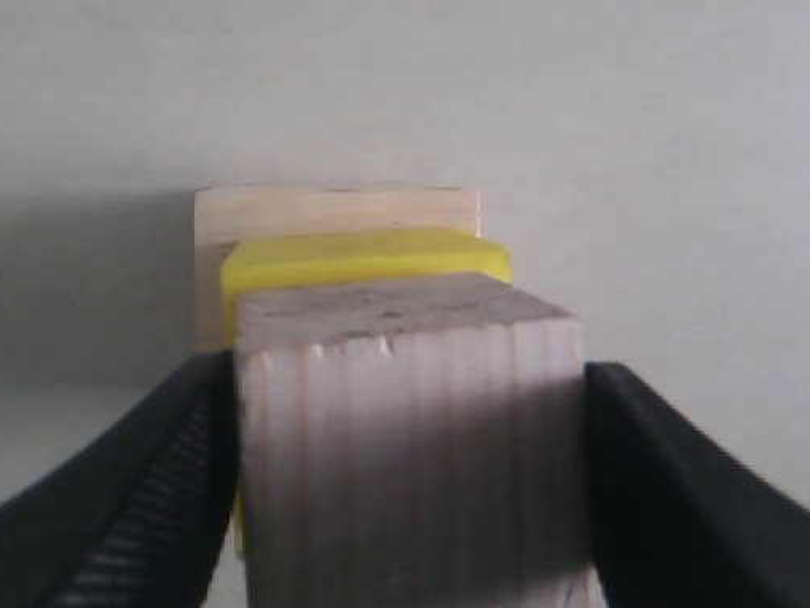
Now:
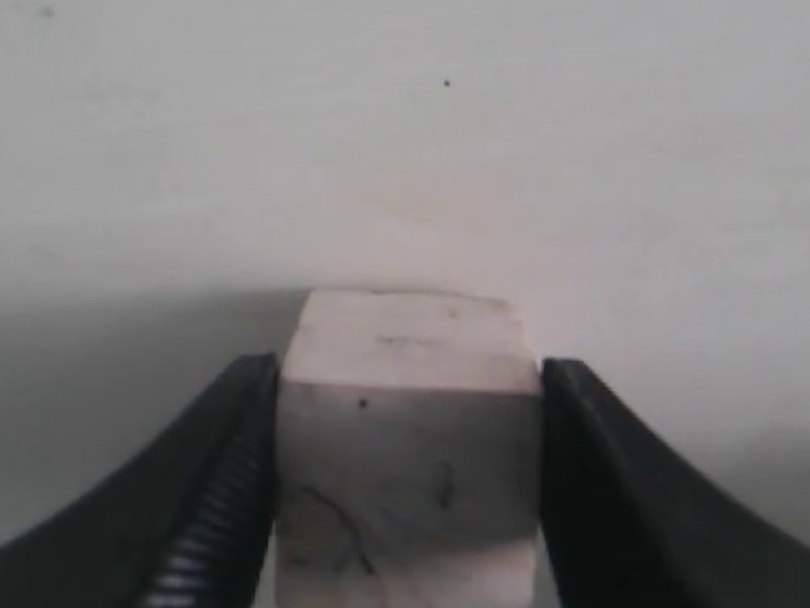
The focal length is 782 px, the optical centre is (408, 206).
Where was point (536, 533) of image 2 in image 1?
on the gripper
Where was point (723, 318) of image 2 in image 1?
[19, 121]
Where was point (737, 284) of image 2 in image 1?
[26, 101]
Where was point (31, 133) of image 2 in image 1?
out of view
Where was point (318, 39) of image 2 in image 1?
out of view
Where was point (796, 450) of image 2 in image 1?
[64, 206]
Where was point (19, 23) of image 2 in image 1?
out of view
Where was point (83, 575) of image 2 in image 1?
on the gripper
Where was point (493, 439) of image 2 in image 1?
on the gripper
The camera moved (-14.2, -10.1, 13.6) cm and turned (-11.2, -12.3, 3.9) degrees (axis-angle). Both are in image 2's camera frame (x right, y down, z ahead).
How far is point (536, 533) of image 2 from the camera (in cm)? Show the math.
Match in image 1: it moves with the camera, so can't triangulate
Depth by eye ≈ 7.3 cm
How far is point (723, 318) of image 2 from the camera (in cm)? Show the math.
Match in image 1: (19, 121)
Lens distortion: small
Corrected for the turn = (19, 121) rotated by (11.2, 12.3, -3.9) degrees = (192, -6)
Shift in x = 192 − 723 = -531 px
Pixels from centre = 192 − 408 = -216 px
Depth = (focal length × move right − pixels from centre × move ahead) / shift = (782 × (-14.2) − (-216) × 13.6) / (-531) = (-11104.4 − (-2937.6)) / (-531) = -8166.8 / (-531) = 15.4 cm
